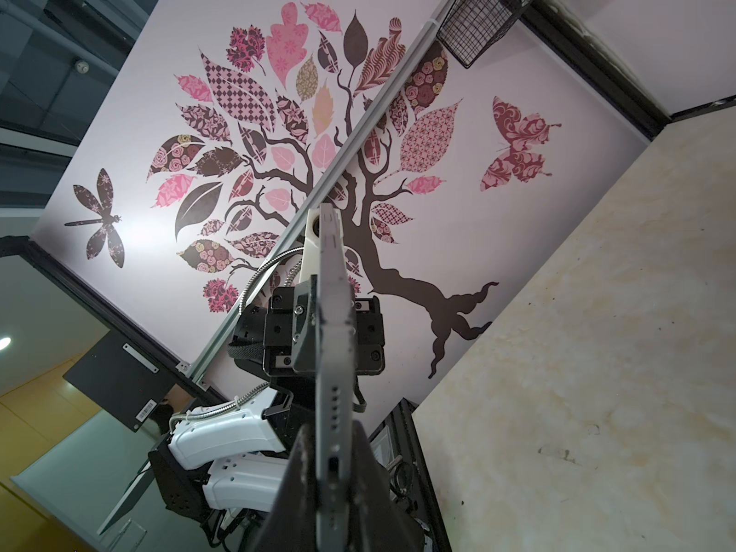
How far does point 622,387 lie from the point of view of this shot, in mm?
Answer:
Roughly 391 millimeters
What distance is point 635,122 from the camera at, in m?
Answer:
Roughly 0.665 meters
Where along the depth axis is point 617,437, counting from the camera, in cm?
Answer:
Roughly 36.3 centimeters
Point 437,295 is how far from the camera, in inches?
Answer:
Roughly 28.6 inches
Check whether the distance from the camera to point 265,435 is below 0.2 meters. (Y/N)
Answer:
N
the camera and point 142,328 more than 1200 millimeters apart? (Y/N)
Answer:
N
